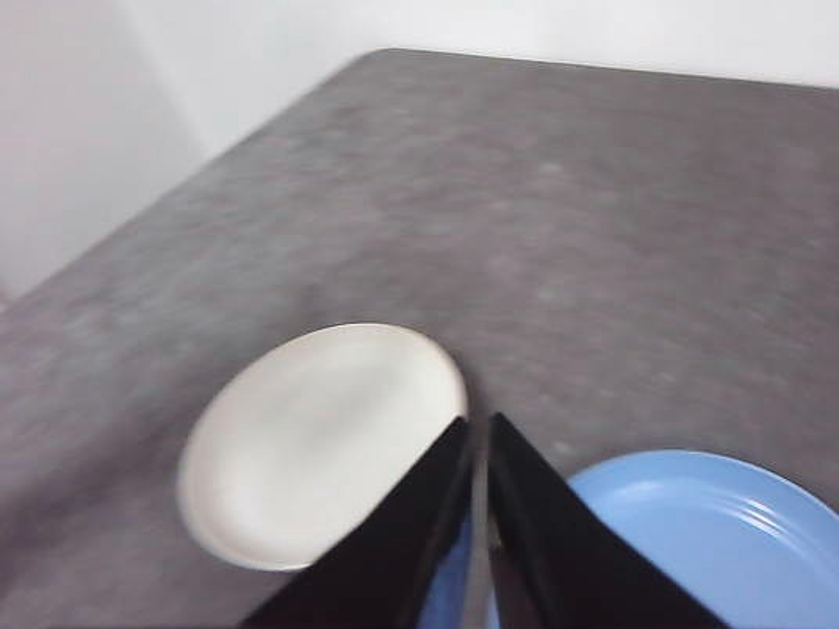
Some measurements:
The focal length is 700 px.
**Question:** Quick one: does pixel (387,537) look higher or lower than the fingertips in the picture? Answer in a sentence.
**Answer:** In the picture, pixel (387,537) appears lower than the fingertips.

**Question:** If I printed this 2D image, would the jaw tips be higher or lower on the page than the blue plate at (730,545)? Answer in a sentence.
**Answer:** In the 2D image, the jaw tips appear higher than the blue plate at (730,545).

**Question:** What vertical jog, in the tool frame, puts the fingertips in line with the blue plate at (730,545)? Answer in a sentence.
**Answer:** In the tool frame, the up-or-down offset from the tool line to the blue plate at (730,545) is 0.212 meters down.

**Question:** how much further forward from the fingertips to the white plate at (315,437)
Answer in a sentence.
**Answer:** The along-axis distance from the fingertips to the white plate at (315,437) works out to 0.329 meters.

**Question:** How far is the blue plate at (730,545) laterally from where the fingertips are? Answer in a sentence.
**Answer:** Measured sideways from the fingers, the position of the blue plate at (730,545) is 0.140 meters right.

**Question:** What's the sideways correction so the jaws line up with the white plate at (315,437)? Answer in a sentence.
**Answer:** The off-center distance of the white plate at (315,437) from the gripper centerline is 0.116 meters left.

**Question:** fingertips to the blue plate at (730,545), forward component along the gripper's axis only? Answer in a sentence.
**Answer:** The approach depth from the fingertips to the blue plate at (730,545) is about 0.206 meters.

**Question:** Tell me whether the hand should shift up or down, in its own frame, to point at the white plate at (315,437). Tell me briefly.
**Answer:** Go down.

